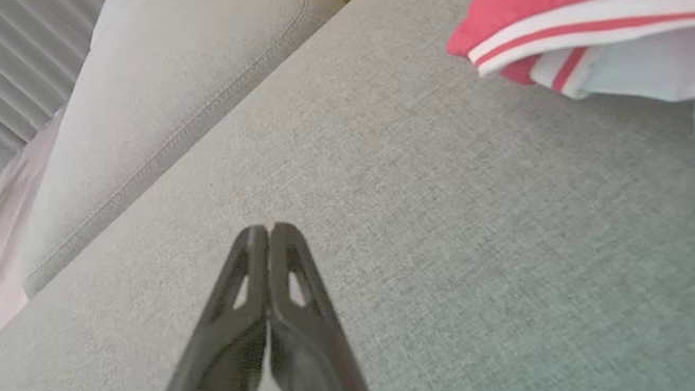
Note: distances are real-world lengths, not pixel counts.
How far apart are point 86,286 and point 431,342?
0.278m

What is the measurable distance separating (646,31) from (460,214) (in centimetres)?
7.9

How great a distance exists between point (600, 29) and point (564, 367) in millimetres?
89

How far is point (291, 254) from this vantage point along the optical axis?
9.5 cm

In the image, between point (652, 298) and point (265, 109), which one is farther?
point (265, 109)

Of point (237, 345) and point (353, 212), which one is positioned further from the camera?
point (353, 212)

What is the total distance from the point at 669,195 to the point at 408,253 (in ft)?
0.261

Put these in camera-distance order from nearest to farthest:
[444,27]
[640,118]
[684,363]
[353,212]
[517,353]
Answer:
[684,363] → [517,353] → [640,118] → [353,212] → [444,27]

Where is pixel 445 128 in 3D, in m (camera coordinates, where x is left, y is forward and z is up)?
(-0.040, 0.226, 0.028)

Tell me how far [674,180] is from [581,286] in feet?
0.132

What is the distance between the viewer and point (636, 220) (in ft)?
0.527

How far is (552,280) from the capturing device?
0.535 ft

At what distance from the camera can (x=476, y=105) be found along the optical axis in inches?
8.81

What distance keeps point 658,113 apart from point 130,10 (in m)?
1.228

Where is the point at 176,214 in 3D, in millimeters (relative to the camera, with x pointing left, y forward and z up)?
(111, 329, -13)

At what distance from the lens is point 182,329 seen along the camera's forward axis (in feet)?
0.798

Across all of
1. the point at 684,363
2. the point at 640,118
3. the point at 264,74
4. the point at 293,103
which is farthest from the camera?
the point at 264,74

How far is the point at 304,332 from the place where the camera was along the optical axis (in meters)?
0.076

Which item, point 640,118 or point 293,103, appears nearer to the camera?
point 640,118

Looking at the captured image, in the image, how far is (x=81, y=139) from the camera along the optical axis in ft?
2.385

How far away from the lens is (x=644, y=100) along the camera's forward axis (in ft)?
0.599

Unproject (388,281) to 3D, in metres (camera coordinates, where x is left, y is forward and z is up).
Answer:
(-0.014, 0.194, -0.031)

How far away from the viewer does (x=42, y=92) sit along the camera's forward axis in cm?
337.2
